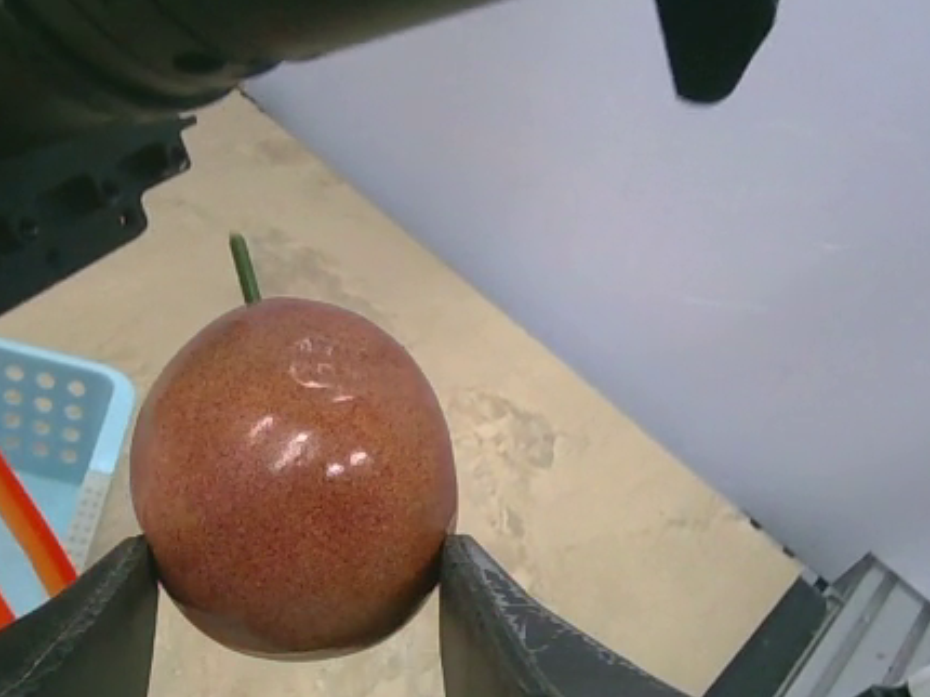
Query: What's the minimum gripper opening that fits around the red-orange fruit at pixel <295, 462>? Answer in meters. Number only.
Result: 0.052
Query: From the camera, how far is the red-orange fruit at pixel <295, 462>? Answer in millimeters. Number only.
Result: 122
